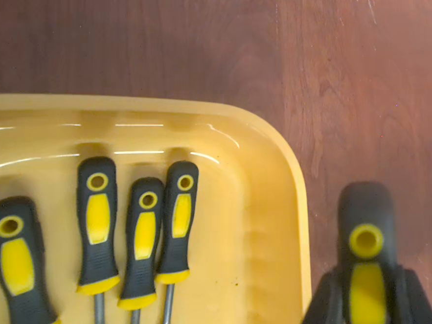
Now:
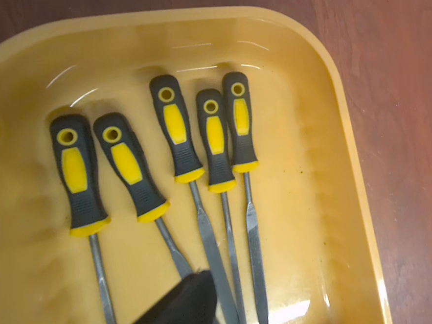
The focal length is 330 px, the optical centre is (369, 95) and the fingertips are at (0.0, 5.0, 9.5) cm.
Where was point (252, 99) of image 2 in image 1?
[198, 194]
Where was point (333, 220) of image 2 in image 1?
out of view
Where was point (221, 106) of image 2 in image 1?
[161, 201]
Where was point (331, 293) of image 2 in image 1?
out of view
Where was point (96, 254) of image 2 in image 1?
out of view
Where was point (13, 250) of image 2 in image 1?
out of view
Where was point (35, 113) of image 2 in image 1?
out of view
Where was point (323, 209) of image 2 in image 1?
out of view
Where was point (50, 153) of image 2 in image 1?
out of view
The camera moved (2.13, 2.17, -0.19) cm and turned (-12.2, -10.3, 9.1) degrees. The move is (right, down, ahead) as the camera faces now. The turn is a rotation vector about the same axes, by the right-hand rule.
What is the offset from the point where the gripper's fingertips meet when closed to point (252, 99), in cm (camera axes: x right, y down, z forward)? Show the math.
Same point in image 1: (198, 194)
Lens distortion: small, but non-square pixels can throw off triangulation
Depth by eye ≈ 23.7 cm
Right of the camera = (x − centre x) × depth ÷ focal length = (252 − 369) × 23.7 ÷ 330 = -8.4 cm
Down from the camera = (y − centre y) × depth ÷ focal length = (99 − 95) × 23.7 ÷ 330 = 0.3 cm
From the fingertips = (right, down, depth) − fingertips = (-8.4, 0.3, 23.7) − (0.0, 5.0, 9.5) = (-8.4, -4.7, 14.2) cm
If I closed now, would that point be between the fingertips? no
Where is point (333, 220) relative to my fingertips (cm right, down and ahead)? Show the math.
Same point in image 1: out of view, so can't triangulate
Depth by eye ≈ 23.1 cm
Right of the camera ≈ -2.6 cm
Down from the camera ≈ 8.2 cm
From the fingertips = (right, down, depth) − fingertips = (-2.6, 8.2, 23.1) − (0.0, 5.0, 9.5) = (-2.6, 3.2, 13.6) cm
If I closed now, would that point be between the fingertips? no
